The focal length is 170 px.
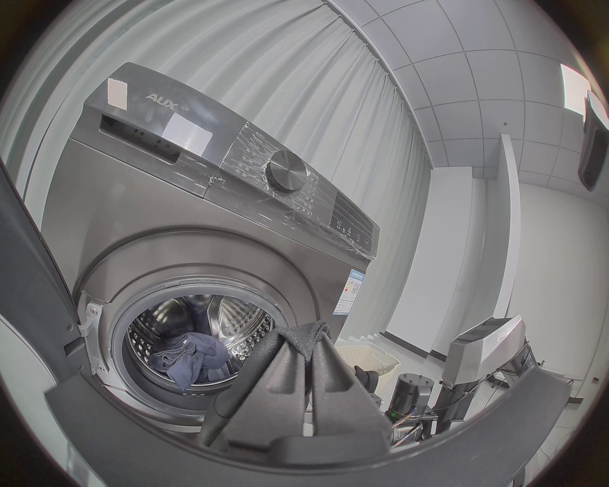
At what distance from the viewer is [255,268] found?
0.766 ft

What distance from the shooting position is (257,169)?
0.192 m

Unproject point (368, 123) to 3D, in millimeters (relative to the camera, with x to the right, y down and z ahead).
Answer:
(529, -990, 1124)

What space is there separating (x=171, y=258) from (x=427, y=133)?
3052mm

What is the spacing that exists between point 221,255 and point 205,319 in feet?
1.306

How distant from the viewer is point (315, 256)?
0.279 metres

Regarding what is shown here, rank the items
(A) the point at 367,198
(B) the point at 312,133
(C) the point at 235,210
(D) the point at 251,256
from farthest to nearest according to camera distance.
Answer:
(A) the point at 367,198
(B) the point at 312,133
(D) the point at 251,256
(C) the point at 235,210

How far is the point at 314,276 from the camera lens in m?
0.287

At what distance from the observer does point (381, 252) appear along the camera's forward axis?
1.534 meters

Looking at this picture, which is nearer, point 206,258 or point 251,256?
point 206,258

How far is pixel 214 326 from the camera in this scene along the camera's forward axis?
47.9cm

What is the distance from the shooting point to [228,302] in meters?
0.509

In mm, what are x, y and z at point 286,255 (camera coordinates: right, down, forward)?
(-27, 18, 247)

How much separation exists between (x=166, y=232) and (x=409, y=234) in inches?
93.44

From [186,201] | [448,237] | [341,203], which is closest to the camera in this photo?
[186,201]

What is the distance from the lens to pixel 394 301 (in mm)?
2049

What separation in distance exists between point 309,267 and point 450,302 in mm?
2470

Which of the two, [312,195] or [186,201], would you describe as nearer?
[186,201]

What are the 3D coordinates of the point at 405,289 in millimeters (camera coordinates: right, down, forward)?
(1478, 683, 2127)

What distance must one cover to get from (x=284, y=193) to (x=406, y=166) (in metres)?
2.061

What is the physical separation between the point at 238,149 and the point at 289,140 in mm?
743

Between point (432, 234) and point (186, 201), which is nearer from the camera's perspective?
point (186, 201)

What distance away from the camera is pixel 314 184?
0.834 feet
